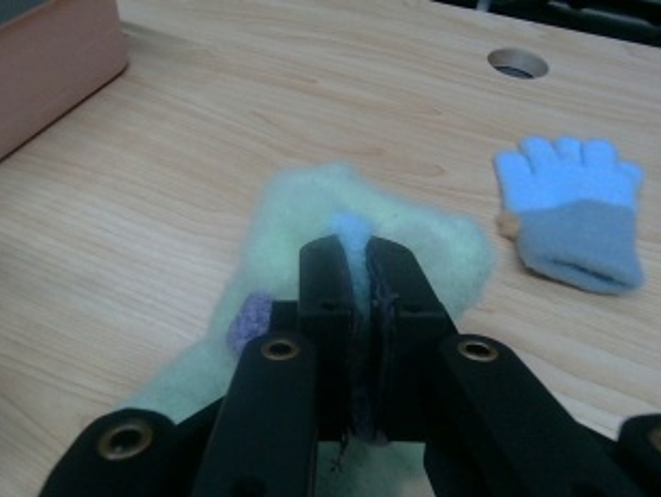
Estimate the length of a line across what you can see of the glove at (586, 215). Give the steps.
Physical size ≈ 7.3 cm
Edges: (503, 215), (636, 215)
Apparent size = 636 - 503 = 133 px
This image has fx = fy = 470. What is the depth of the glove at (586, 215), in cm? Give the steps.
Depth = focal length · physical size / apparent size = 470 · 7.3 / 133 = 25.8 cm
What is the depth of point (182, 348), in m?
0.216
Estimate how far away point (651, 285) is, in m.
0.245
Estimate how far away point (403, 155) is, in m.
0.309
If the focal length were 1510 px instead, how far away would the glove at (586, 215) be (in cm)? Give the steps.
Depth = focal length · physical size / apparent size = 1510 · 7.3 / 133 = 82.9 cm
